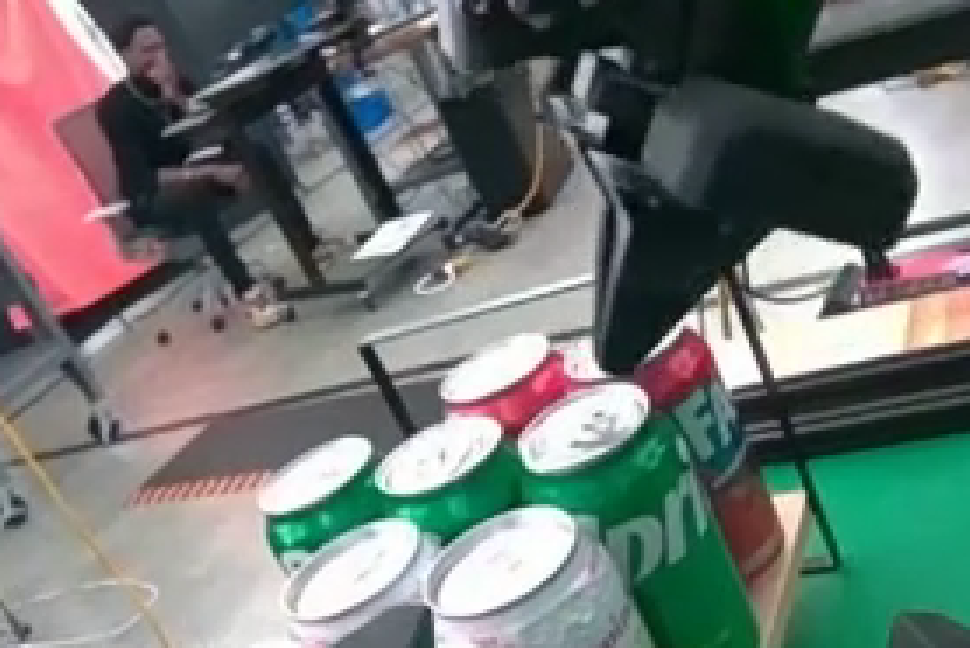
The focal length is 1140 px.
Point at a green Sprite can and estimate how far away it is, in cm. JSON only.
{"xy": [320, 499], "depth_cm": 47.0}
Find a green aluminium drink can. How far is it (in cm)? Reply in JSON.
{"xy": [600, 446], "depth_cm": 39.8}
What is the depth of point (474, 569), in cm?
36.7
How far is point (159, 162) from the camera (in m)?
4.243
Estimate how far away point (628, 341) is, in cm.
36.7
